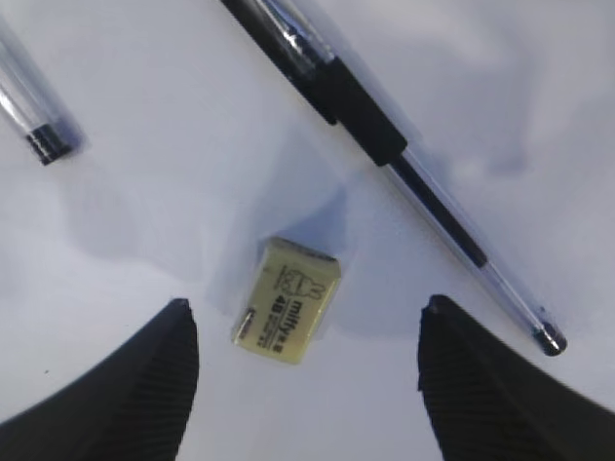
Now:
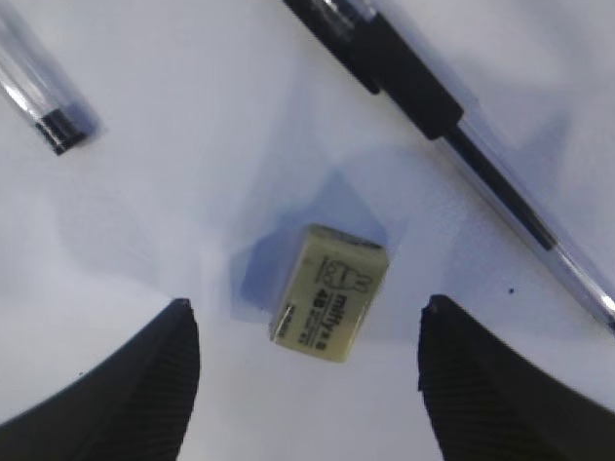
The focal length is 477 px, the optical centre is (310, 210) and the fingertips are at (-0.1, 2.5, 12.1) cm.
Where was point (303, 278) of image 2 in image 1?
[263, 284]
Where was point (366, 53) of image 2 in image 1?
[326, 90]
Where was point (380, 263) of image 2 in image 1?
[334, 273]
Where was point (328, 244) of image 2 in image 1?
[287, 254]
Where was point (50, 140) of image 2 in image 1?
[38, 152]
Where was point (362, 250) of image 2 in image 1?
[317, 262]
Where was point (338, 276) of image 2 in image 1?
[295, 284]
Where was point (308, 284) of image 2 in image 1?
[268, 290]
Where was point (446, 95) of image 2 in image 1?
[393, 128]
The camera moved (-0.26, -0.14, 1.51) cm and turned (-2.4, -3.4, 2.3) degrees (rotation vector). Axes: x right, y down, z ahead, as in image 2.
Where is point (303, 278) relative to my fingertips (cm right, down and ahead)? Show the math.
In image 1: (263, 284)
Lens distortion: small
Corrected for the turn = (263, 284) rotated by (2.4, 3.4, -2.3) degrees = (294, 265)
Parallax in y = 265 − 278 = -13 px
Pixels from centre = 265 − 210 = 55 px
Depth = (focal length × move down − pixels from centre × move ahead) ÷ parallax = (477 × (-0.14) − 55 × 1.51) ÷ (-13) = (-66.78 − 83.05) ÷ (-13) = -149.83 ÷ (-13) = 11.5 cm
Right of the camera = (x − centre x) × depth ÷ focal length = (303 − 310) × 11.5 ÷ 477 = -0.2 cm
Down from the camera = (y − centre y) × depth ÷ focal length = (278 − 210) × 11.5 ÷ 477 = 1.6 cm
From the fingertips = (right, down, depth) − fingertips = (-0.2, 1.6, 11.5) − (-0.1, 2.5, 12.1) = (-0.1, -0.9, -0.6) cm
Between the fingers? maybe
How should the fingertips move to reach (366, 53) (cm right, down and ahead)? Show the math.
In image 1: (326, 90)
Lens distortion: small
Corrected for the turn = (326, 90) rotated by (2.4, 3.4, -2.3) degrees = (349, 67)
Parallax in x = 349 − 366 = -17 px
Pixels from centre = 349 − 310 = 39 px
Depth = (focal length × move right − pixels from centre × move ahead) ÷ parallax = (477 × (-0.26) − 39 × 1.51) ÷ (-17) = (-124.02 − 58.89) ÷ (-17) = -182.91 ÷ (-17) = 10.8 cm
Right of the camera = (x − centre x) × depth ÷ focal length = (366 − 310) × 10.8 ÷ 477 = 1.3 cm
Down from the camera = (y − centre y) × depth ÷ focal length = (53 − 210) × 10.8 ÷ 477 = -3.6 cm
From the fingertips = (right, down, depth) − fingertips = (1.3, -3.6, 10.8) − (-0.1, 2.5, 12.1) = (1.4, -6.1, -1.3) cm
Between the fingers? no
